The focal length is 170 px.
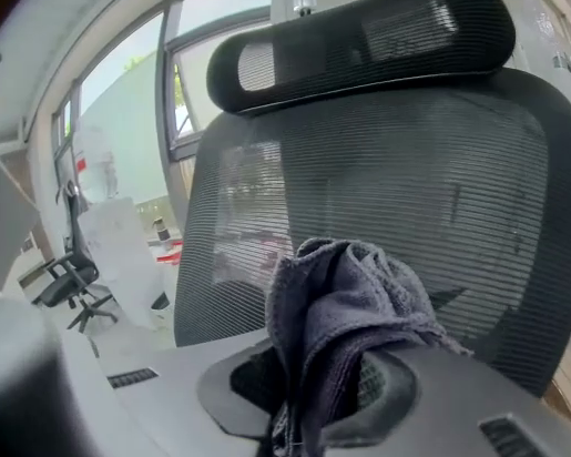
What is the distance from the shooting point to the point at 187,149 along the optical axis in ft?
3.49

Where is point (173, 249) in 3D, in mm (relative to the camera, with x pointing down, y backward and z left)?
(106, -887, 636)

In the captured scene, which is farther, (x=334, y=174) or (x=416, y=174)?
(x=334, y=174)

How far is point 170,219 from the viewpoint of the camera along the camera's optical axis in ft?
4.45

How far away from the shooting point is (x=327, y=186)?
0.529ft

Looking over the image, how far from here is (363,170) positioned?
14.2 cm

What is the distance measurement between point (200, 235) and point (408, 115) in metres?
0.31

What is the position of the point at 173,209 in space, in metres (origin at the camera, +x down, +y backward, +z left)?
(-0.152, -1.185, 0.842)

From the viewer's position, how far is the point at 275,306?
81 millimetres

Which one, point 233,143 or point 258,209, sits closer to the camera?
point 258,209

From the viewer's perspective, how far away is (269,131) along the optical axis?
0.21 metres

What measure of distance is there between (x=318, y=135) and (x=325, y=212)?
0.09 m

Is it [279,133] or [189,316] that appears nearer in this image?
[279,133]

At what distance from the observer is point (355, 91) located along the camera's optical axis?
0.15 metres

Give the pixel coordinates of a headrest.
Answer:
(363, 39)

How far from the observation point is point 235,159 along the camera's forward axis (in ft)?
0.80

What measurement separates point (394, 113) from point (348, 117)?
4.7cm

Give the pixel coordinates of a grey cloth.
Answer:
(343, 311)

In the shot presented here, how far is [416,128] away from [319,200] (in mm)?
117
